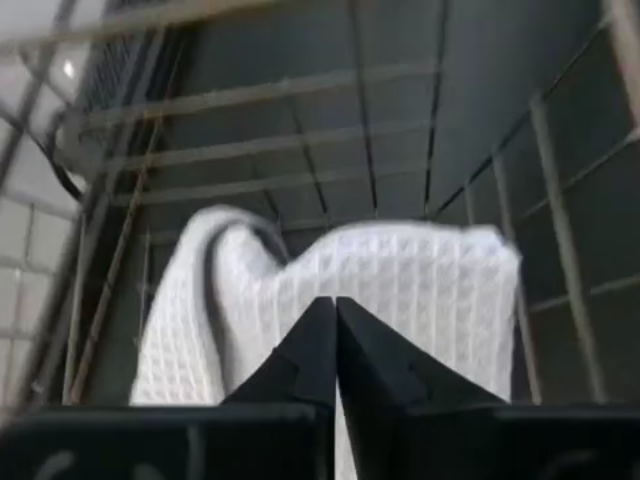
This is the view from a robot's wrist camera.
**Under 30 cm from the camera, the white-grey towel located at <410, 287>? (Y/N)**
Y

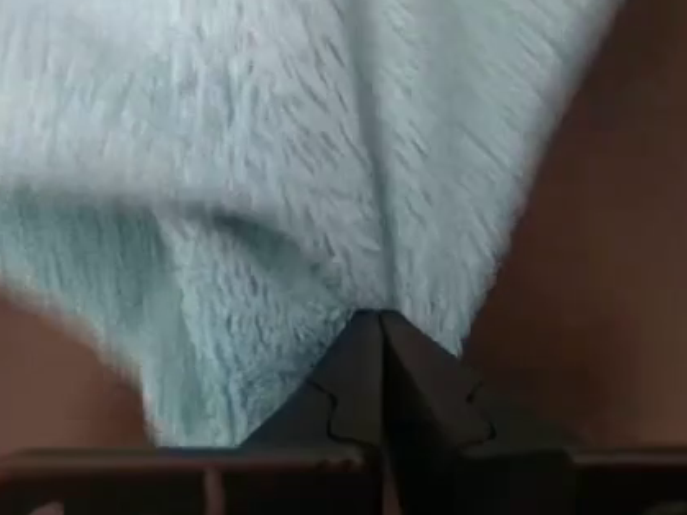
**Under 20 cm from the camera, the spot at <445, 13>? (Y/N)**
Y

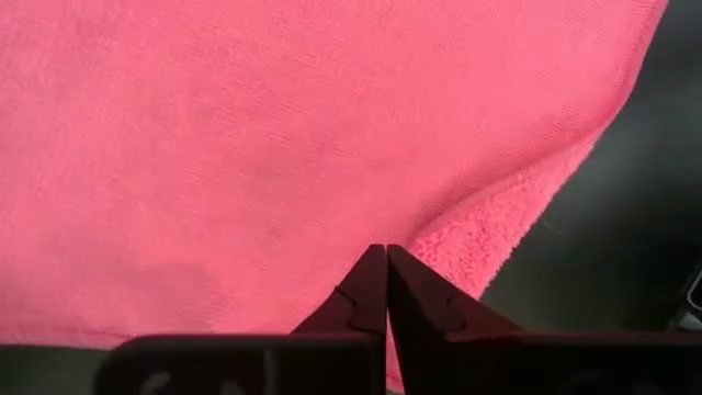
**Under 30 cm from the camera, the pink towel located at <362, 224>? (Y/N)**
Y

